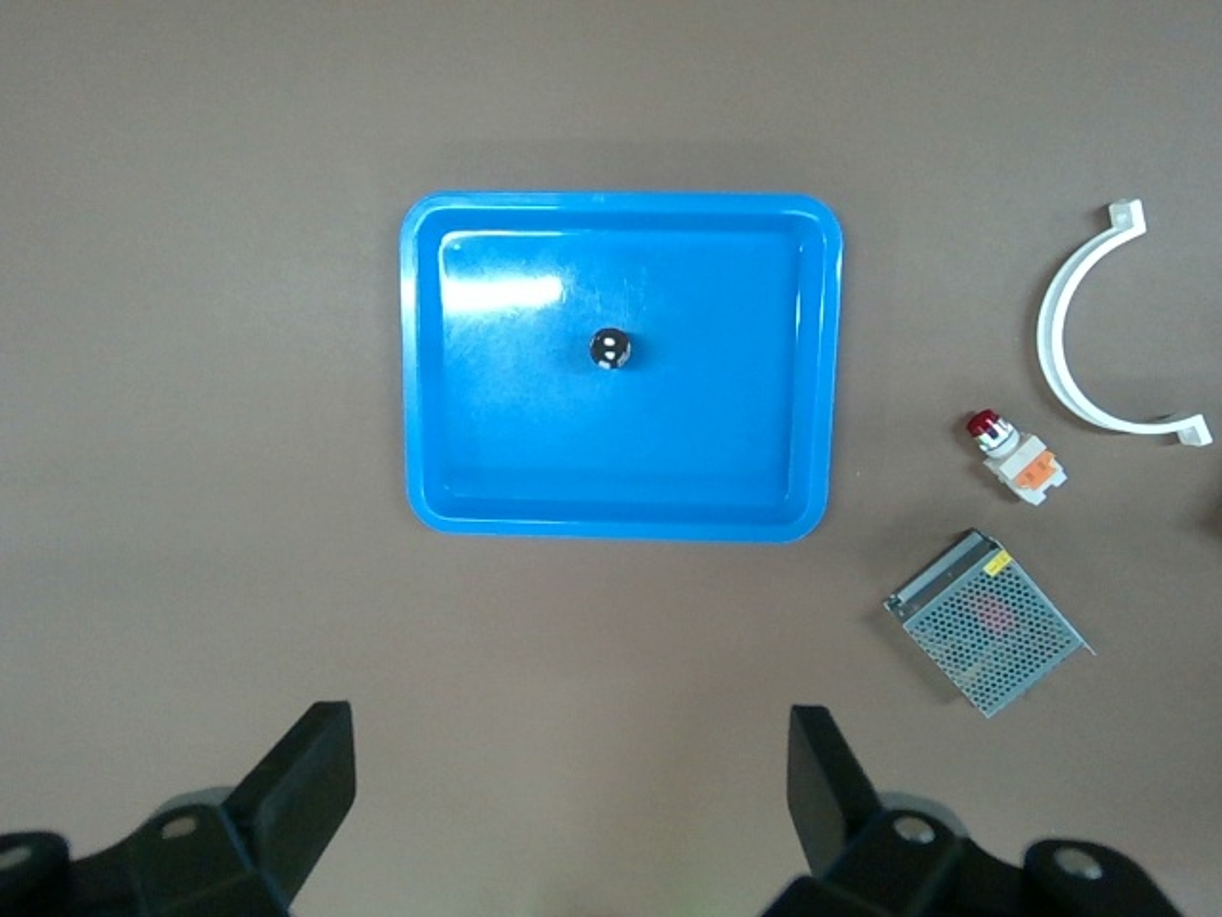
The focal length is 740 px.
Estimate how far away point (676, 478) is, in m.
0.609
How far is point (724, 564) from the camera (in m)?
0.619
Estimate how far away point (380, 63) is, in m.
0.565
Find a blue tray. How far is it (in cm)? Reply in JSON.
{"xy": [697, 440], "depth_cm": 60.4}
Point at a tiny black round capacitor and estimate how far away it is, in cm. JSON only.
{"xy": [608, 344], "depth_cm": 54.6}
